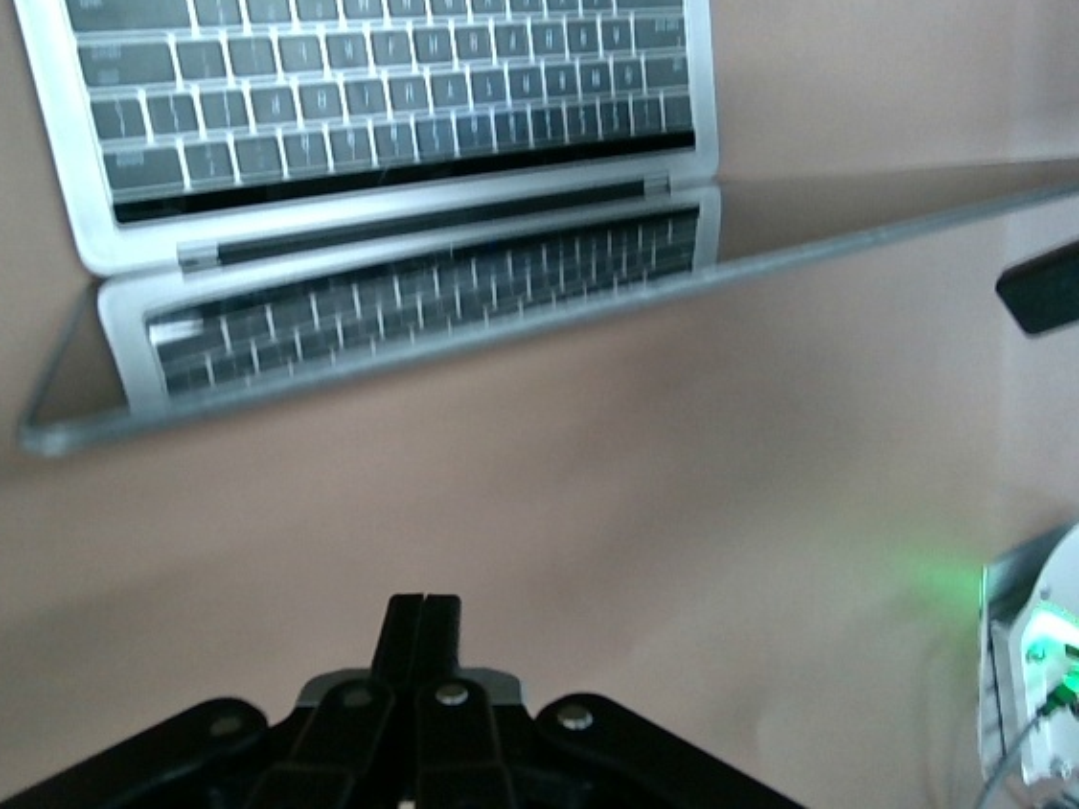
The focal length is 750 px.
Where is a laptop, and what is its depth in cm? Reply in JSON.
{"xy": [326, 104], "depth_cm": 30.2}
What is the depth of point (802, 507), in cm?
47.0
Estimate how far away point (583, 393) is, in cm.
38.5
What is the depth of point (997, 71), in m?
0.48
